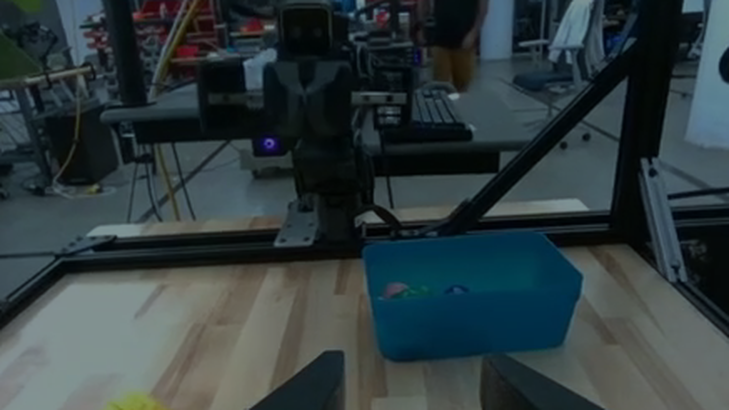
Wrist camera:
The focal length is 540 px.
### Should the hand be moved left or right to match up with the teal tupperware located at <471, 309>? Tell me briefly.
The teal tupperware located at <471, 309>? right.

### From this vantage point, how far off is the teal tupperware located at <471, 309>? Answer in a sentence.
The teal tupperware located at <471, 309> sits about 0.539 metres away.

